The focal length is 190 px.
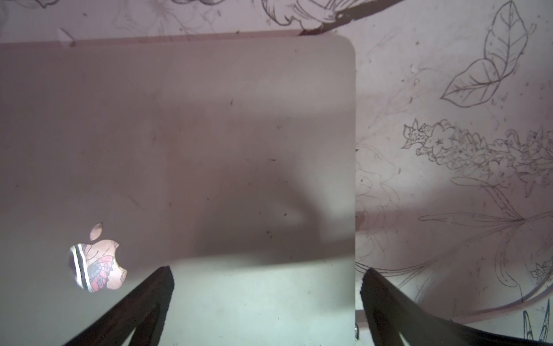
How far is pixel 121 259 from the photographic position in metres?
0.113

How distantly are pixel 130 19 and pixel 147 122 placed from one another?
0.178 ft

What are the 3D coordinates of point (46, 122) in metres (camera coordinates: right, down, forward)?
(-0.113, -0.022, 0.098)

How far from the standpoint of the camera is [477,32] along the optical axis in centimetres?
11.9

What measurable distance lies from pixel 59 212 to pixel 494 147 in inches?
10.73

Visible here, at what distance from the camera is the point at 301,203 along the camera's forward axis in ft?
0.383

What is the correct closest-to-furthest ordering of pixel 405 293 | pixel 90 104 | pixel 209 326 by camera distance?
1. pixel 90 104
2. pixel 209 326
3. pixel 405 293

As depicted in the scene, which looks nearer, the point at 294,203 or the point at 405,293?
the point at 294,203

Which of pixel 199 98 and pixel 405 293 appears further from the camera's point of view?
pixel 405 293

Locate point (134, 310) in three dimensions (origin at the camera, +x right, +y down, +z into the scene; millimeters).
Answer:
(-48, 48, 69)

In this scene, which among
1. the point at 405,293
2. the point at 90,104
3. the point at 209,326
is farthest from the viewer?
the point at 405,293

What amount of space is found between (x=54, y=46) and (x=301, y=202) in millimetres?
158

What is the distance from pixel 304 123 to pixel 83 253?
0.143m

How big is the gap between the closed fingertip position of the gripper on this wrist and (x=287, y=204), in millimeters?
39

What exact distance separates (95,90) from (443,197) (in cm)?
22.0

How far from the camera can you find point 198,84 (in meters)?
0.101

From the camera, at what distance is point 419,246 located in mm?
140

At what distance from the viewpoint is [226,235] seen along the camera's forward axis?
115 millimetres

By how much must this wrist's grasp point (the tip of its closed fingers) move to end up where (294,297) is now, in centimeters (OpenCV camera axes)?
(1.7, 2.7, 3.0)

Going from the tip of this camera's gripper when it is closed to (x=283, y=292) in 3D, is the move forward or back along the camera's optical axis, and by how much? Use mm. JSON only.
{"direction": "forward", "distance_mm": 29}

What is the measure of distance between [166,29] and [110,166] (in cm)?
7.7

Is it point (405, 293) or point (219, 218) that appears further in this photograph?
point (405, 293)

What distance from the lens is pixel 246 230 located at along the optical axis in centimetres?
11.6

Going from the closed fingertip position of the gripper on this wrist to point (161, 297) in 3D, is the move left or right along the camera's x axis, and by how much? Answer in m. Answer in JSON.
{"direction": "left", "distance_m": 0.048}

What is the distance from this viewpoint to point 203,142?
0.348 feet

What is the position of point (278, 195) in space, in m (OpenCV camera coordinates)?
(0.006, 0.014, 0.115)

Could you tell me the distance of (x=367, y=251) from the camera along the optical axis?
0.450ft
